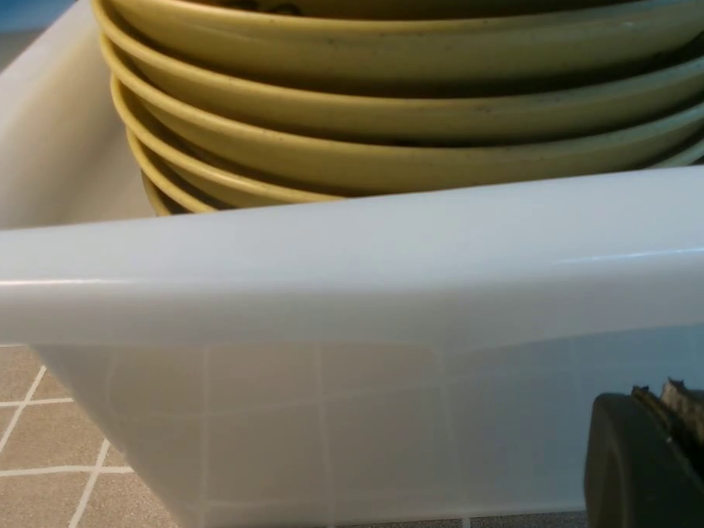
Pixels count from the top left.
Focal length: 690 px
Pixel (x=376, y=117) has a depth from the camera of 15.3 cm.
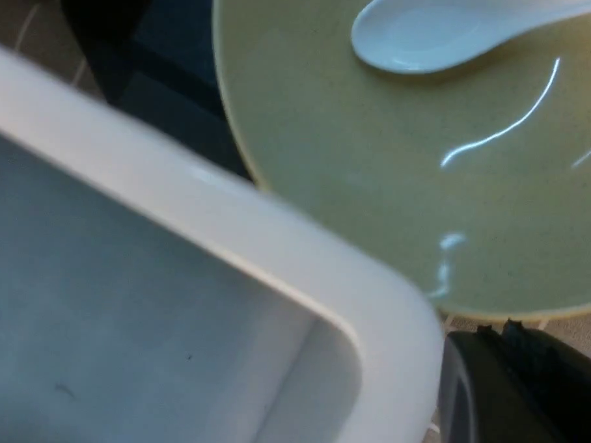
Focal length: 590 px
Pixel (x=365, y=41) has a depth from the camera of 27.3 cm.
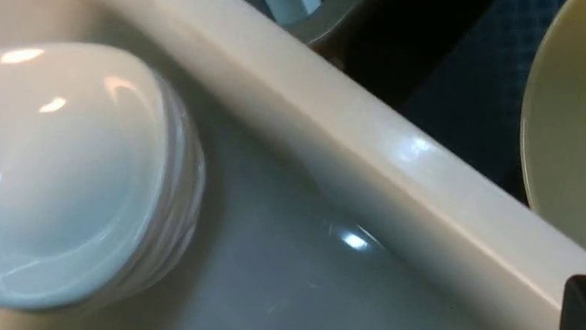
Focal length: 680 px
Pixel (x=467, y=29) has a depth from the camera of 37.2 cm.
